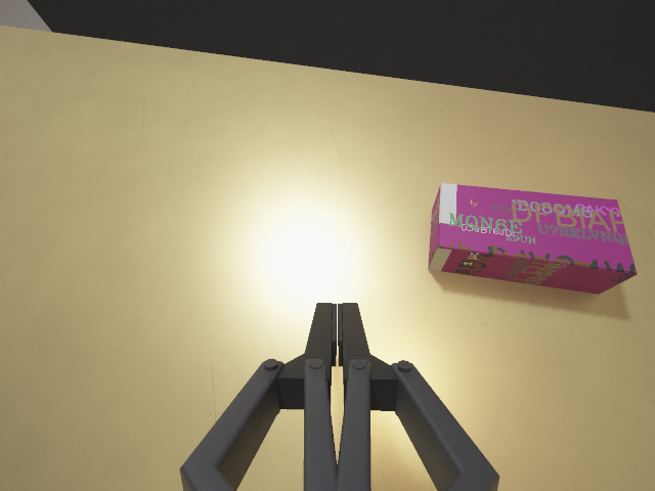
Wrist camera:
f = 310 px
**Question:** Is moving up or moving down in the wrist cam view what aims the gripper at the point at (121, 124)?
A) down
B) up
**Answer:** B

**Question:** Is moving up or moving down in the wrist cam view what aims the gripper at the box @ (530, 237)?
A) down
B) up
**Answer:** B

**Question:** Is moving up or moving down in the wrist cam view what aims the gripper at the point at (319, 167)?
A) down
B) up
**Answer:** B

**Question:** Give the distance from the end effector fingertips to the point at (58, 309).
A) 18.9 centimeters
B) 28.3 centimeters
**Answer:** A

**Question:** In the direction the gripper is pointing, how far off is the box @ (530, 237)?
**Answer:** 2.4 centimeters

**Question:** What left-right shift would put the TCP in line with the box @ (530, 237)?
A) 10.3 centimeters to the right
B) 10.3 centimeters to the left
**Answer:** A

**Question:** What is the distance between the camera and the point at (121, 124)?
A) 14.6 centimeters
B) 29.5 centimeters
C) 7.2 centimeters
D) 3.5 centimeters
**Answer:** B

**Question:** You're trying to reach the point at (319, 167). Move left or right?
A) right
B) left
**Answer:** B

